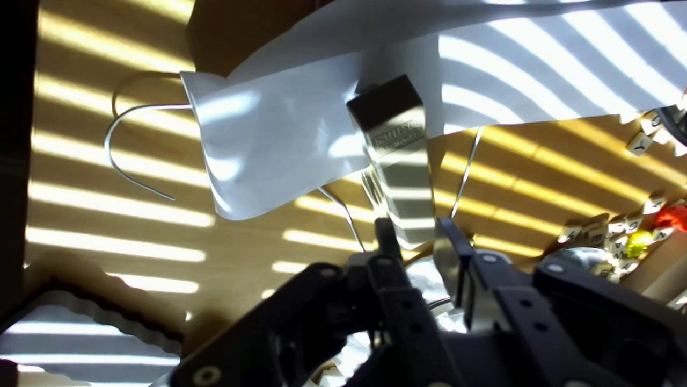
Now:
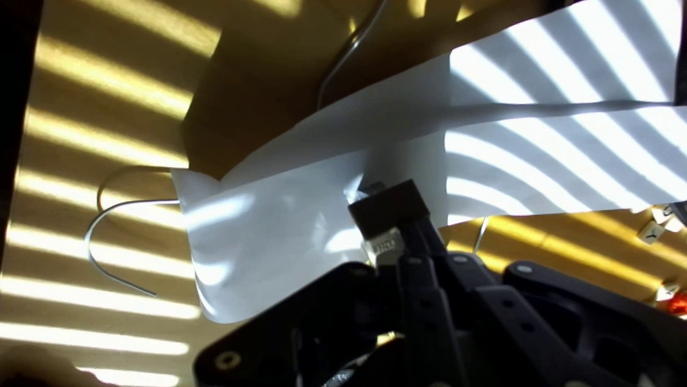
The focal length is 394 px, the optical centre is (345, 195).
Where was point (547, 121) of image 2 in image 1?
[538, 21]
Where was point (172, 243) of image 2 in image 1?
[185, 151]
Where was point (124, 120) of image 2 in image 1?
[132, 24]
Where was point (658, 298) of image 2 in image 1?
[645, 211]
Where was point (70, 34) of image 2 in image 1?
out of view
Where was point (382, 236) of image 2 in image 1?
[379, 128]
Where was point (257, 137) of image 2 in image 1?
[259, 43]
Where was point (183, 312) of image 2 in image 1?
[199, 219]
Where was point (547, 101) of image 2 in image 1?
[537, 1]
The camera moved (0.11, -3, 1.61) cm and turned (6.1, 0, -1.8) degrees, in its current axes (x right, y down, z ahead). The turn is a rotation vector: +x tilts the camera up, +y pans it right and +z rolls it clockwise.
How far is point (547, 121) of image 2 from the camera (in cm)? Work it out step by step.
Match in image 1: (538, 21)
Lens distortion: small
Without the rotation = (538, 21) rotated by (-6.1, 0, 1.8) degrees = (535, 75)
Disparity in y = 75 − 121 = -46 px
Pixels from centre = 75 − 195 = -120 px
Depth = (focal length × move down − pixels from centre × move ahead) / disparity = (394 × (-3) − (-120) × 1.61) / (-46) = (-1182 − (-193.2)) / (-46) = -988.8 / (-46) = 21.5 cm
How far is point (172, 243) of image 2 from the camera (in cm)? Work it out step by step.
Match in image 1: (185, 151)
Lens distortion: small
Without the rotation = (185, 151) rotated by (-6.1, 0, 1.8) degrees = (187, 188)
Disparity in y = 188 − 243 = -55 px
Pixels from centre = 188 − 195 = -7 px
Depth = (focal length × move down − pixels from centre × move ahead) / disparity = (394 × (-3) − (-7) × 1.61) / (-55) = (-1182 − (-11.27)) / (-55) = -1170.73 / (-55) = 21.3 cm
